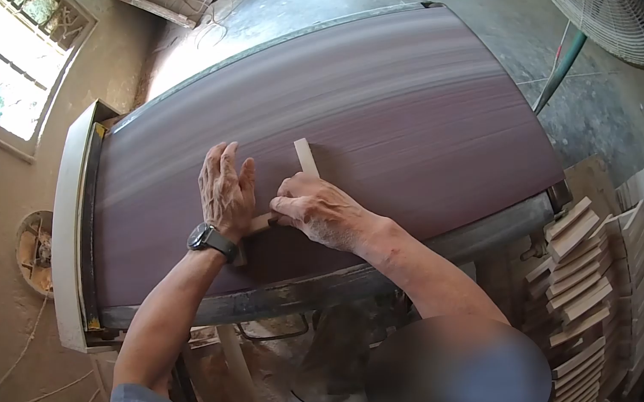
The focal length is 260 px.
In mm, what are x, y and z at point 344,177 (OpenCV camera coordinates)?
(33, -35, 383)

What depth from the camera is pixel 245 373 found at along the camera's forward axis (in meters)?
0.869

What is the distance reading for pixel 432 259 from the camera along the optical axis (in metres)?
0.260

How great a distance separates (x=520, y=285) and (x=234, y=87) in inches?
27.87

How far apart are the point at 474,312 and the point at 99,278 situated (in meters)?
0.684

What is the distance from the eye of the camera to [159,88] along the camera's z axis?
180.0 centimetres

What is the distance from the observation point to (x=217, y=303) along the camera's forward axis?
0.360 metres

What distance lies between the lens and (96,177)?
0.499 metres

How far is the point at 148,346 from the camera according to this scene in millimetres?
194

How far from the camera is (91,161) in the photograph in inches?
19.47

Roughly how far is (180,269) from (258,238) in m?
0.121

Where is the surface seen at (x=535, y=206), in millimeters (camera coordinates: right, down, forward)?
(343, 10, 314)

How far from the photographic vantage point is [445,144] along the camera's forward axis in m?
0.366

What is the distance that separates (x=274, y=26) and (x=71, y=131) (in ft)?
5.678

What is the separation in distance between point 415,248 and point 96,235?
65.0cm

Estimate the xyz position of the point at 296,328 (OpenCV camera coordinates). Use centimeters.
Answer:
(-10.2, 56.3, 105.7)

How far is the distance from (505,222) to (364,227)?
0.231 metres

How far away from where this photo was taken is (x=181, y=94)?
497 millimetres
